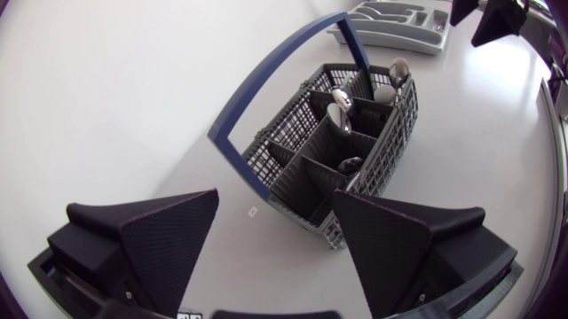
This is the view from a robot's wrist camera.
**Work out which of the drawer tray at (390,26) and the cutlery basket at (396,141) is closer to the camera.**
The cutlery basket.

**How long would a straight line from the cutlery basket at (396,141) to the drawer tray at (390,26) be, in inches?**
17.4 inches.

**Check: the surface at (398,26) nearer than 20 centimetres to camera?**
No.

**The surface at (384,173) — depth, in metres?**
0.204 metres.

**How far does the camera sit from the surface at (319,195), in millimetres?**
262 millimetres.

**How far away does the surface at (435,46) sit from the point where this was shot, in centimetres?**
30.6 centimetres.

